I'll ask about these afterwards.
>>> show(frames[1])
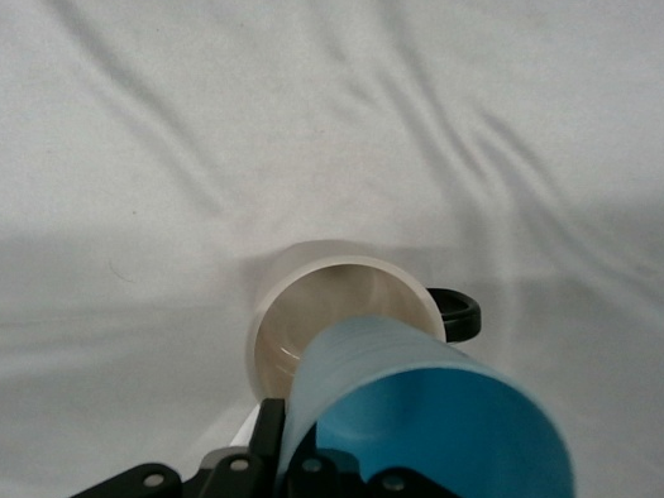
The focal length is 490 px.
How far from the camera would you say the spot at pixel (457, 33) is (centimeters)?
29.9

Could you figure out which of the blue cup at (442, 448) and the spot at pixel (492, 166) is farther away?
spot at pixel (492, 166)

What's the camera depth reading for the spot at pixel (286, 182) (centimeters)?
29.8

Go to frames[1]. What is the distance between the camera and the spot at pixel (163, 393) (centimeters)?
30.6

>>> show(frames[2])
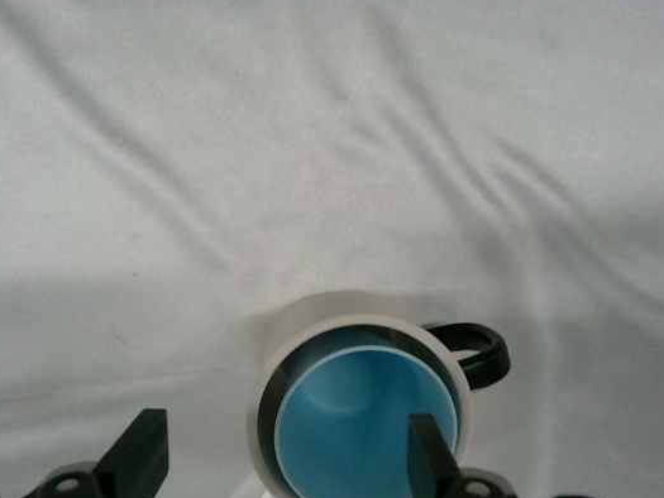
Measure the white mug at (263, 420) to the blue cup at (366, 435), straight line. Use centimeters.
7.7

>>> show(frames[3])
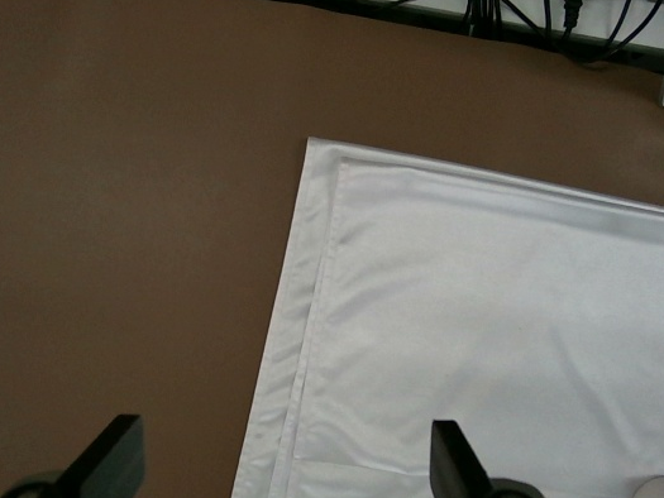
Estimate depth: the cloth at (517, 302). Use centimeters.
57.8

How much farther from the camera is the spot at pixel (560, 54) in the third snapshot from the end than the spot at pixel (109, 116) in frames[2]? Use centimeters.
4.4

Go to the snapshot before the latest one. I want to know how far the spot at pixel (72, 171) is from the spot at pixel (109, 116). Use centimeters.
3.6

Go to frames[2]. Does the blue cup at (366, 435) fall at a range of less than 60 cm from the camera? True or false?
True

